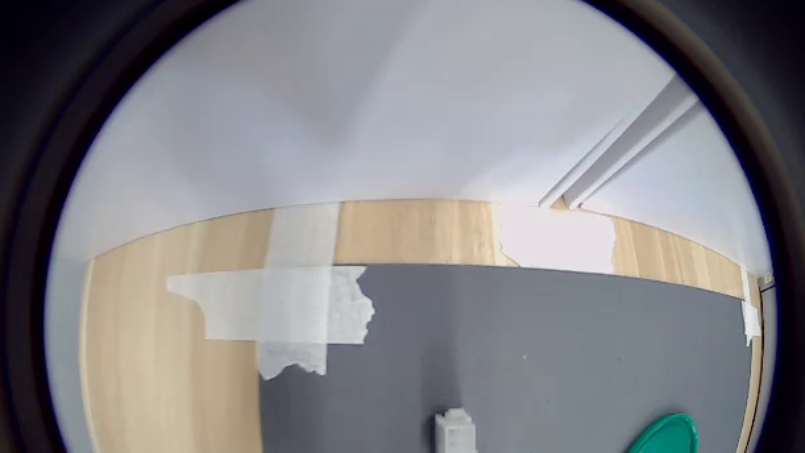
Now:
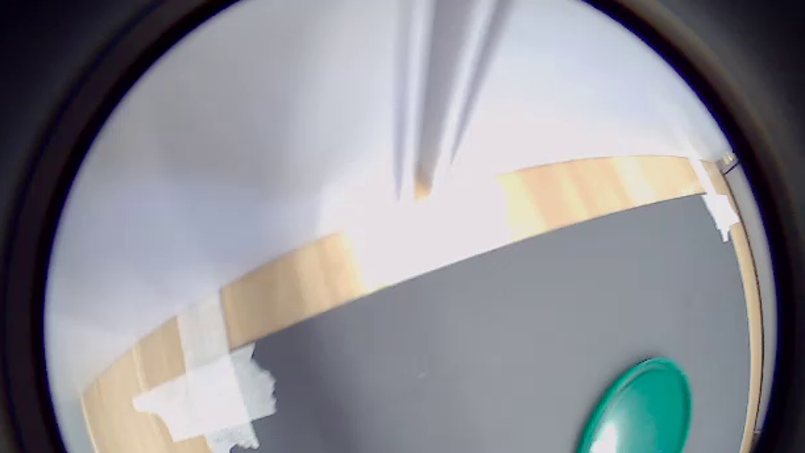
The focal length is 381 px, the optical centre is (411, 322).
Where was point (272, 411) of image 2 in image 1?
[358, 341]
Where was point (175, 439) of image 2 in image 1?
[210, 336]
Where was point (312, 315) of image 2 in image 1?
[438, 263]
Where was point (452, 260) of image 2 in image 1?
[570, 267]
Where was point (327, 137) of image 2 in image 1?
[558, 121]
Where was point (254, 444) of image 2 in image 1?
[321, 370]
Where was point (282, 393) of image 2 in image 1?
[376, 326]
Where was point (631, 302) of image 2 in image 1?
[676, 360]
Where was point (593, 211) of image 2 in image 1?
[670, 277]
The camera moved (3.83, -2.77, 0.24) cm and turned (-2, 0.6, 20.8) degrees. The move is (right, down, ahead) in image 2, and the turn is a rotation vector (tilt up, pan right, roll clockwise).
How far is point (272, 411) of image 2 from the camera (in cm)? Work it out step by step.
In image 1: (358, 341)
Lens distortion: too large to triangulate
Depth ≈ 14.1 cm
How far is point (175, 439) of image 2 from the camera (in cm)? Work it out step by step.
In image 1: (210, 336)
Lens distortion: too large to triangulate
Depth ≈ 14.0 cm
